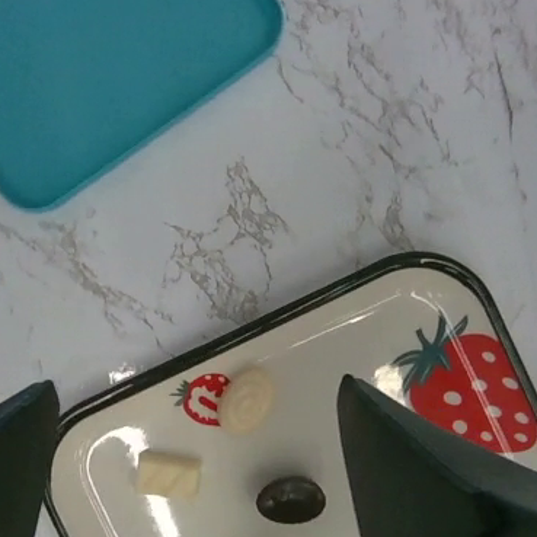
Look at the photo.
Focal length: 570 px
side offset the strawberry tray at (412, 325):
118 mm to the right
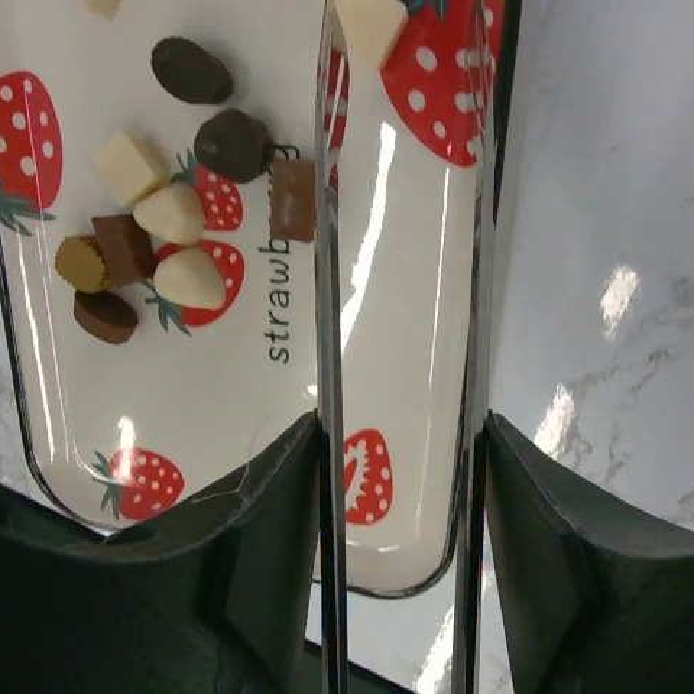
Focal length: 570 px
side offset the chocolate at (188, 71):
90 mm to the left
